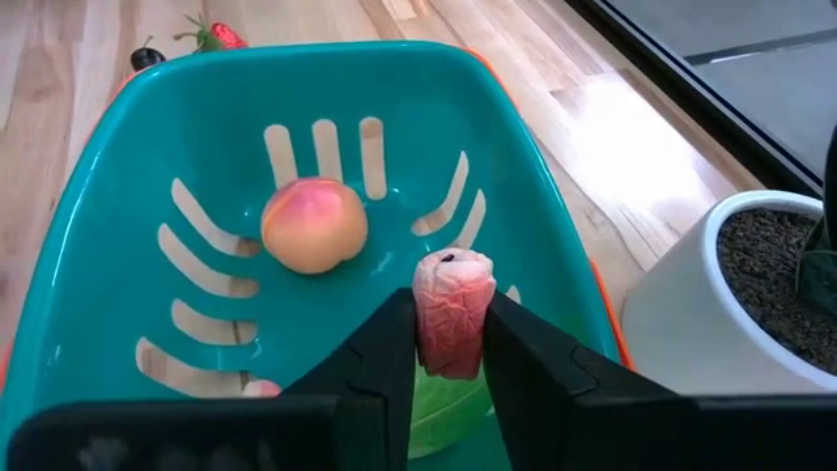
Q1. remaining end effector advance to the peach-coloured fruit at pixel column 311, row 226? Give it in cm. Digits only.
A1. 9.3

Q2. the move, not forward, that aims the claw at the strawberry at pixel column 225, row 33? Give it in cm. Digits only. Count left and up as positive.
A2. 14.8, 8.6

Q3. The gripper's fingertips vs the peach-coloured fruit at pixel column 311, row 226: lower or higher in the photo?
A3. lower

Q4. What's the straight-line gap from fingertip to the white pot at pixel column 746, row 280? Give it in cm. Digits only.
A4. 13.4

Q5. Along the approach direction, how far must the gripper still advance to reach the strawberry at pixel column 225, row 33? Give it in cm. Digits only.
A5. 25.5

